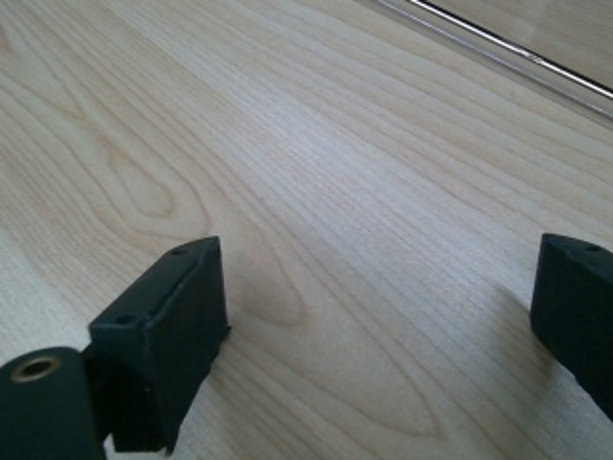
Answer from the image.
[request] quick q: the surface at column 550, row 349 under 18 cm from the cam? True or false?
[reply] True
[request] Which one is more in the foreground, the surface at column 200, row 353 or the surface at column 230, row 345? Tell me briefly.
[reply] That would be the surface at column 200, row 353.
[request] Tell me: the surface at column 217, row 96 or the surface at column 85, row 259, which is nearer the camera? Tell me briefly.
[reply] It looks like the surface at column 85, row 259 is nearer.
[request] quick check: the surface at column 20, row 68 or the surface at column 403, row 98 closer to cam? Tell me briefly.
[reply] the surface at column 403, row 98
